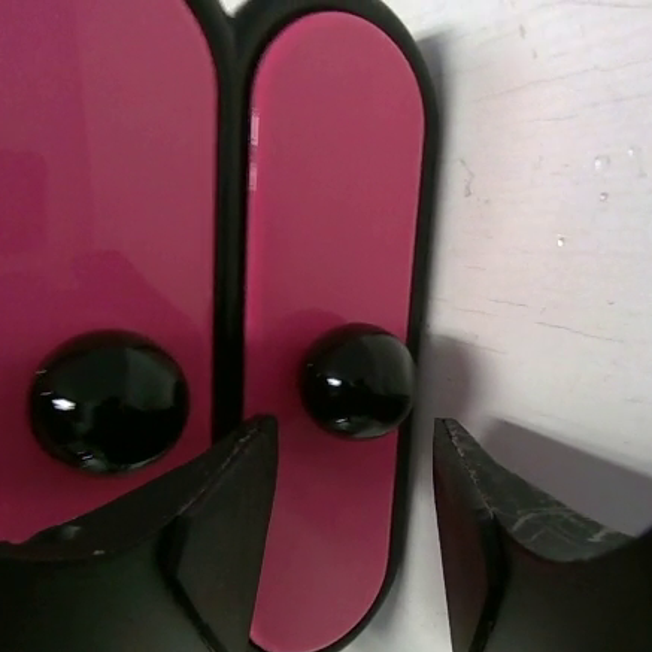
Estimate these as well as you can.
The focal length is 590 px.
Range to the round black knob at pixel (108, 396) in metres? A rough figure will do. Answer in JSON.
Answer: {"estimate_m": 0.11}
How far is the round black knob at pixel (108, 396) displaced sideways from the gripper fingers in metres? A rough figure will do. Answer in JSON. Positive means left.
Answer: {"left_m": 0.05}
